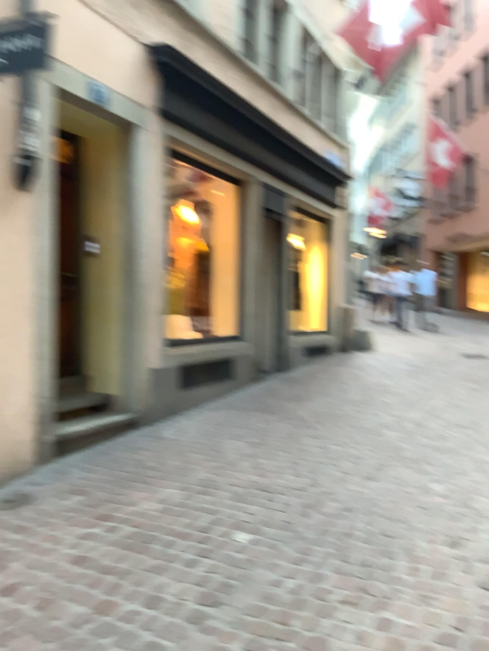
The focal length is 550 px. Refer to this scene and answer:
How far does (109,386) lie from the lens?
4.92 meters

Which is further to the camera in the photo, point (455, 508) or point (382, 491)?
point (382, 491)

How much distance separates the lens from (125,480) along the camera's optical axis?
3506mm

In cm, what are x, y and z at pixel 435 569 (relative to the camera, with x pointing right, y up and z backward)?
(82, -108, -234)

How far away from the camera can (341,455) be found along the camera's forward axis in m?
3.88

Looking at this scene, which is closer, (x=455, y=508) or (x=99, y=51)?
(x=455, y=508)

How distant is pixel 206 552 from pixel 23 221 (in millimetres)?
2591

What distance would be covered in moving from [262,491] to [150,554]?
91 centimetres

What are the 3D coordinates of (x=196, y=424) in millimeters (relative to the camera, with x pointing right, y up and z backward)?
(-418, -939, -4824)

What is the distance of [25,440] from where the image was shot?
12.8 ft

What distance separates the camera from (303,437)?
433 cm

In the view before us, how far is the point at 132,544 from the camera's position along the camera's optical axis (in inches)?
105

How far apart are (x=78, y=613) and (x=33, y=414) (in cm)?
209

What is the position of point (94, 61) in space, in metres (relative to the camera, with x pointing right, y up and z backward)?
(-1.24, 2.14, -4.55)

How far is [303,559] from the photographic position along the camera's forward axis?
2469mm

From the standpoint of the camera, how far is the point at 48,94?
414cm

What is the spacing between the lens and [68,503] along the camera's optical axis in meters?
3.18

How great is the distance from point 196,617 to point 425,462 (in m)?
2.11

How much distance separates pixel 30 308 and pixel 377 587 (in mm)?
2942

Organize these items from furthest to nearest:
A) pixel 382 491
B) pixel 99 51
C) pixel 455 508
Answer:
pixel 99 51 → pixel 382 491 → pixel 455 508

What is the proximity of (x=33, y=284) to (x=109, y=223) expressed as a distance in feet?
3.78

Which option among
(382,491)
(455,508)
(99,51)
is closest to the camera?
(455,508)
